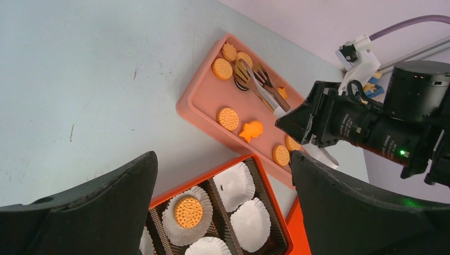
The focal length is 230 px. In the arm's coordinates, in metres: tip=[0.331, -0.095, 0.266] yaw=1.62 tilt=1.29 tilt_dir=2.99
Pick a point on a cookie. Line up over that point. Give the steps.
Cookie: at (188, 211)
Going straight down, the gripper lands at: (131, 188)
Gap right in the picture ≈ 0.090 m
Gap up in the picture ≈ -0.033 m
Picture right, in the arm's axes = (cos(yaw), sin(yaw)) = (cos(1.62), sin(1.62)) = (-0.049, 0.999)
Picture up, in the arm's axes = (-sin(yaw), cos(yaw)) = (-0.999, -0.049)
Move = gap right × picture right + gap up × picture up = 0.090 × (-0.049, 0.999) + (-0.033) × (-0.999, -0.049) = (0.029, 0.092) m
New position = tip + move = (0.331, -0.095) + (0.029, 0.092) = (0.360, -0.003) m
Distance to move = √(0.029² + 0.092²) = 0.096 m
Already lined up (within 0.02 m)? 0.096 ≥ 0.02, so no
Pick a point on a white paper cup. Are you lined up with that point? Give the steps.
White paper cup: at (182, 236)
Going straight down, the gripper lands at: (131, 188)
Gap right in the picture ≈ 0.085 m
Gap up in the picture ≈ -0.071 m
Picture right, in the arm's axes = (cos(yaw), sin(yaw)) = (cos(1.62), sin(1.62)) = (-0.049, 0.999)
Picture up, in the arm's axes = (-sin(yaw), cos(yaw)) = (-0.999, -0.049)
Move = gap right × picture right + gap up × picture up = 0.085 × (-0.049, 0.999) + (-0.071) × (-0.999, -0.049) = (0.067, 0.088) m
New position = tip + move = (0.331, -0.095) + (0.067, 0.088) = (0.398, -0.007) m
Distance to move = √(0.067² + 0.088²) = 0.111 m
Lined up (within 0.02 m)? 0.111 ≥ 0.02, so no
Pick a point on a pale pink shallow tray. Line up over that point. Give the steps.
Pale pink shallow tray: at (211, 94)
Going straight down, the gripper lands at: (131, 188)
Gap right in the picture ≈ 0.125 m
Gap up in the picture ≈ 0.189 m
Picture right, in the arm's axes = (cos(yaw), sin(yaw)) = (cos(1.62), sin(1.62)) = (-0.049, 0.999)
Picture up, in the arm's axes = (-sin(yaw), cos(yaw)) = (-0.999, -0.049)
Move = gap right × picture right + gap up × picture up = 0.125 × (-0.049, 0.999) + 0.189 × (-0.999, -0.049) = (-0.195, 0.116) m
New position = tip + move = (0.331, -0.095) + (-0.195, 0.116) = (0.136, 0.021) m
Distance to move = √((-0.195)² + 0.116²) = 0.227 m
Already lined up (within 0.02 m)? 0.227 ≥ 0.02, so no
